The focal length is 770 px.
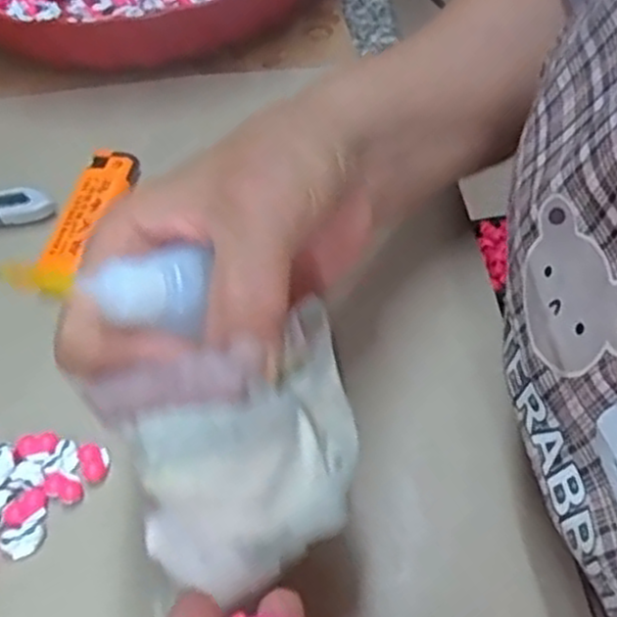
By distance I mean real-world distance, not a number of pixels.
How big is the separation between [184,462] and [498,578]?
5.31 inches

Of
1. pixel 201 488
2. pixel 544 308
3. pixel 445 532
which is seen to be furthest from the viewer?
pixel 445 532

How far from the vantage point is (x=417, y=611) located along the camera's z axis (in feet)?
0.863

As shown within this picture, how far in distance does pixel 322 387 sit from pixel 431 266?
0.157 metres

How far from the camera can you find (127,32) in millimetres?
396

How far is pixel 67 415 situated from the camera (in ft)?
1.217

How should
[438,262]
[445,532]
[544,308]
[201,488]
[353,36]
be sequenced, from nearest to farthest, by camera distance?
1. [201,488]
2. [544,308]
3. [445,532]
4. [438,262]
5. [353,36]

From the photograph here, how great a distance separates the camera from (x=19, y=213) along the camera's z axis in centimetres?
37.3

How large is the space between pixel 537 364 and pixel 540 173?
5.9 cm

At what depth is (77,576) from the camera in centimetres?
27.8

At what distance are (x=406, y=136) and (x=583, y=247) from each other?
0.318 feet

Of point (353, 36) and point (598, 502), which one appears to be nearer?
point (598, 502)

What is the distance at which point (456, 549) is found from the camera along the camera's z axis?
0.273 metres

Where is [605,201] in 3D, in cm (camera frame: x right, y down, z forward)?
(7.6, -2.8, 19.2)

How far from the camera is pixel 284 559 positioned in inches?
8.57

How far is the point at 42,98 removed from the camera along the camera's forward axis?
446 mm

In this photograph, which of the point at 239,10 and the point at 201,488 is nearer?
the point at 201,488

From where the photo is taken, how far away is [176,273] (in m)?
0.210

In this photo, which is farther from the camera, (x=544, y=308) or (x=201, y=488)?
(x=544, y=308)

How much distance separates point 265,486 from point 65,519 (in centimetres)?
12.2

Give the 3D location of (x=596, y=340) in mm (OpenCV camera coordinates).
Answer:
(75, 8, 196)

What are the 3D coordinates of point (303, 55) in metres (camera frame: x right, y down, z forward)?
(-0.003, -0.152, 0.454)
